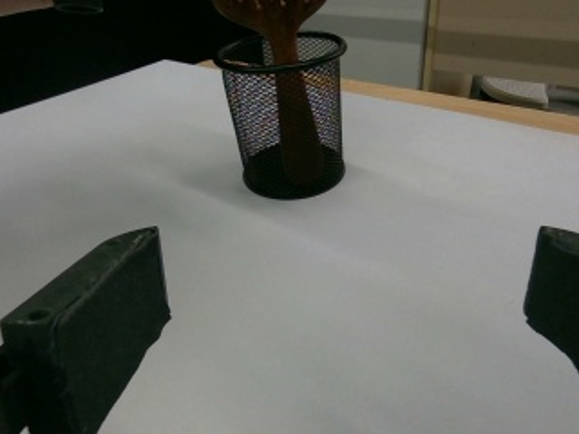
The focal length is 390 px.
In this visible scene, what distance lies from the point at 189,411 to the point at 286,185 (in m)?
0.16

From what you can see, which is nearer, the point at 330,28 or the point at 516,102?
the point at 330,28

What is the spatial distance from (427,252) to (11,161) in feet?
1.28

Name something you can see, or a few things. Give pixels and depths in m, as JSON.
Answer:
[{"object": "handle", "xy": [294, 116], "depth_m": 0.258}]

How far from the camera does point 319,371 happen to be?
17.9cm

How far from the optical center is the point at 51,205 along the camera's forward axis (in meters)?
0.32

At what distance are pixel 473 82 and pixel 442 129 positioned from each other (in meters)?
1.78

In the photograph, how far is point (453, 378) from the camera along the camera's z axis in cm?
16.8

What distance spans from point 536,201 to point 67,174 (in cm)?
38.1

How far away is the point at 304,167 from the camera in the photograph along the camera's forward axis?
28.1 cm

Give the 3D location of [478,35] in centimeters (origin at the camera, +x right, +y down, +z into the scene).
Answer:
(63.1, -60.6, 126.9)

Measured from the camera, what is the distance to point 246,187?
314 millimetres

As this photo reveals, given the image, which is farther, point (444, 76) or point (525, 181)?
point (444, 76)

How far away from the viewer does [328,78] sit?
0.25 metres

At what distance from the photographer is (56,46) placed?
93.5 centimetres

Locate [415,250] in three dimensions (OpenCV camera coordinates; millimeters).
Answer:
(77, 20, 236)

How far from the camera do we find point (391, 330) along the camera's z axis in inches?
7.57

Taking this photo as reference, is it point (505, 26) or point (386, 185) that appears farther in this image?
point (505, 26)
